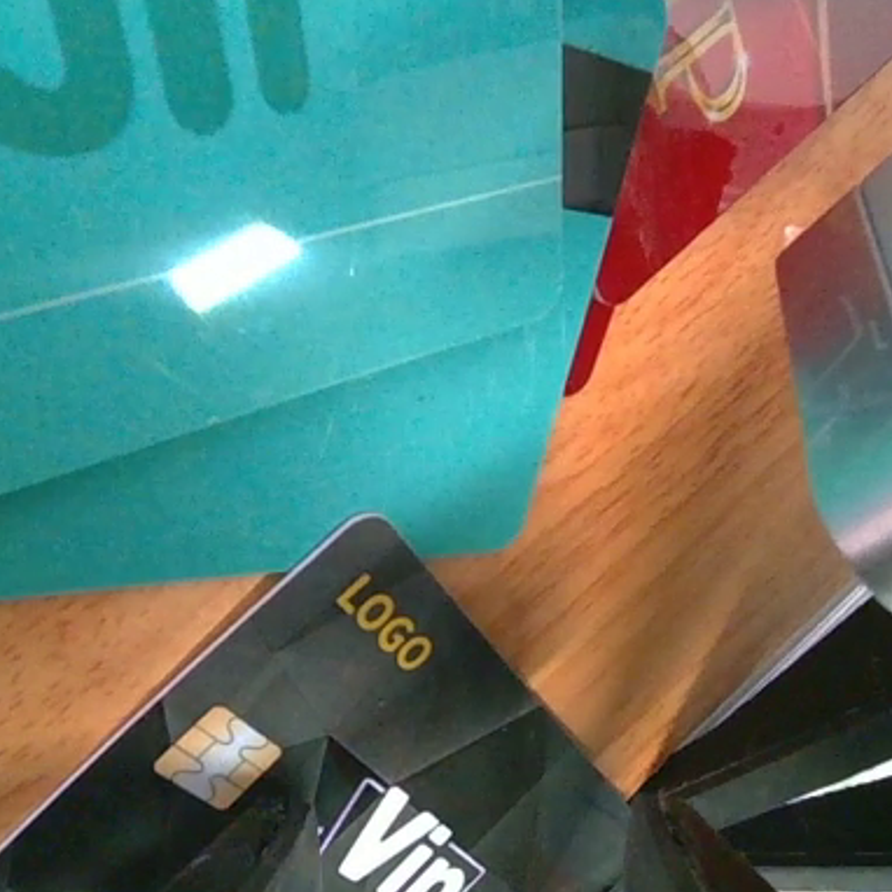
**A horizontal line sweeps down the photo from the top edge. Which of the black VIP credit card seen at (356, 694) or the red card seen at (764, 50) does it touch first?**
the red card

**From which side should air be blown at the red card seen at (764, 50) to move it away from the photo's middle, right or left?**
left

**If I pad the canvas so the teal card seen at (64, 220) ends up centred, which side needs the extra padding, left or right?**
left

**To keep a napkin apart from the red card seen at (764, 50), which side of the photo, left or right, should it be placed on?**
left

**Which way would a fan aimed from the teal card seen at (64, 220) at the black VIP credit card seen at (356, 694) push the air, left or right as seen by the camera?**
right

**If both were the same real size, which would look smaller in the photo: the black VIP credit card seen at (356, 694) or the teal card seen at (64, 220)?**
the black VIP credit card

